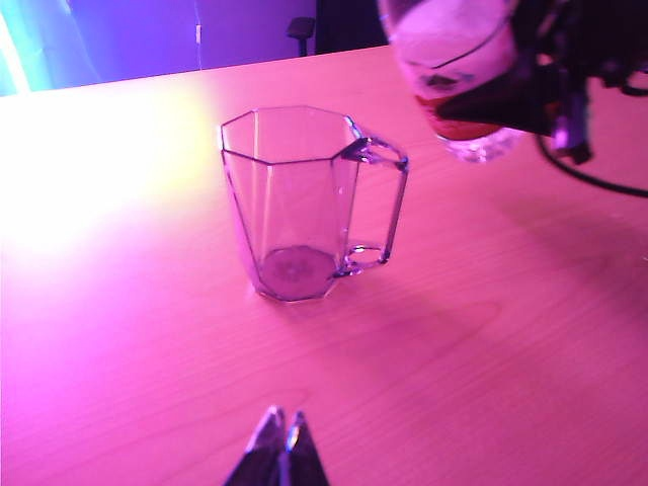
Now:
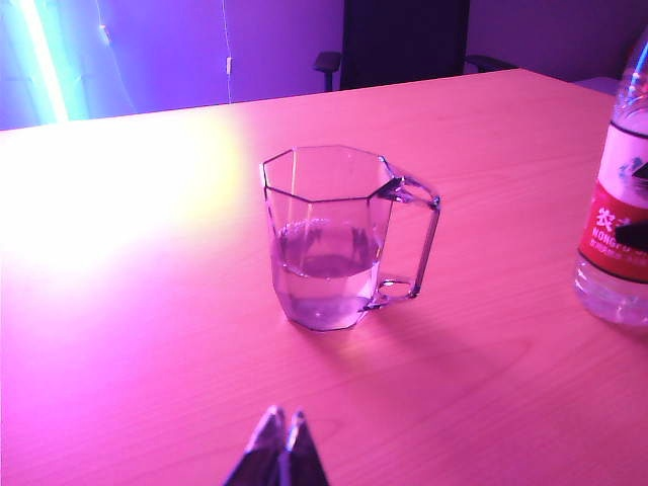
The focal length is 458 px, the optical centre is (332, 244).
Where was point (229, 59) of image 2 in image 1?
[198, 27]
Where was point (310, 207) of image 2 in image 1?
[270, 169]
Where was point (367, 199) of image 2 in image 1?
[330, 160]
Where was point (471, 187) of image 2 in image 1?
[444, 151]
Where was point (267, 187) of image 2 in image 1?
[225, 151]
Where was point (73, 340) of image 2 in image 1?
[30, 319]
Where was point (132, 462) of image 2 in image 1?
[93, 440]
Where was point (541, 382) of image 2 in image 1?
[511, 342]
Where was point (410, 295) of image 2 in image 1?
[380, 260]
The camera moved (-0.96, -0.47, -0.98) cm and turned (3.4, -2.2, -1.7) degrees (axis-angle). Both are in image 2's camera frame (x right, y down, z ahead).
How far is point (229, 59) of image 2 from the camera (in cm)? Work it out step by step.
In image 1: (198, 27)
Lens distortion: small
Without the rotation = (198, 27) rotated by (-3.4, 2.2, 1.7) degrees = (226, 58)
Disparity in x = 226 − 229 = -3 px, too small to triangulate
Depth by eye ≈ 187.0 cm
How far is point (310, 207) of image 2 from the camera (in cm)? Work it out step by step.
In image 1: (270, 169)
Lens distortion: small
Without the rotation = (270, 169) rotated by (-3.4, 2.2, 1.7) degrees = (290, 195)
Disparity in x = 290 − 310 = -20 px
Pixels from centre = 290 − 332 = -42 px
Depth = (focal length × move right − pixels from centre × move ahead) ÷ disparity = (458 × (-0.96) − (-42) × (-0.98)) ÷ (-20) = (-439.68 − 41.16) ÷ (-20) = -480.84 ÷ (-20) = 24.0 cm
